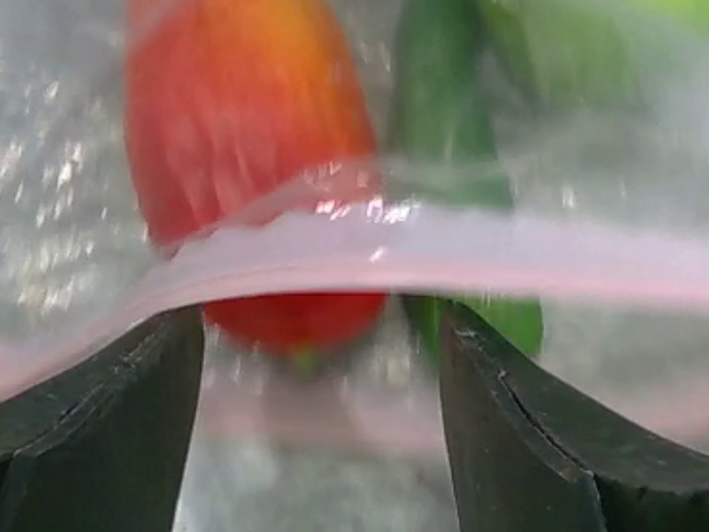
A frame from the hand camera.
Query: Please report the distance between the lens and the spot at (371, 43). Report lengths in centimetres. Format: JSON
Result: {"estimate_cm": 21.8}
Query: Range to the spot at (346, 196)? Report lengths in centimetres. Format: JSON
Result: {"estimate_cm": 15.4}
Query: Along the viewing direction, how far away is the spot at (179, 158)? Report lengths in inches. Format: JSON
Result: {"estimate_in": 6.4}
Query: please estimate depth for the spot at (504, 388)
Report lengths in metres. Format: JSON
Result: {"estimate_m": 0.098}
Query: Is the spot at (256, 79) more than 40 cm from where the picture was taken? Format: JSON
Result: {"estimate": false}
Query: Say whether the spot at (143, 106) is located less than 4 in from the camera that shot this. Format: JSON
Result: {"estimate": false}
